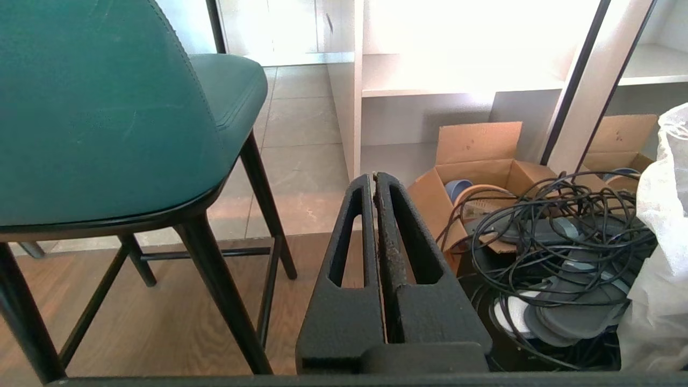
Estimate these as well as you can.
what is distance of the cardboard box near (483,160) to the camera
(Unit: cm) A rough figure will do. Around 102 centimetres
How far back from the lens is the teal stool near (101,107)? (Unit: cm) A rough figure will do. Around 27 centimetres
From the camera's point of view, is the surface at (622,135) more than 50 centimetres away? Yep
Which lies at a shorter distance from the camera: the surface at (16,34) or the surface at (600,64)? The surface at (16,34)
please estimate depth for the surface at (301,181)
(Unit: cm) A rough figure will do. Around 136 centimetres
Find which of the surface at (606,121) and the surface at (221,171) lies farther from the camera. The surface at (606,121)
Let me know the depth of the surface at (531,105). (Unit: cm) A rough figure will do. Around 105 centimetres
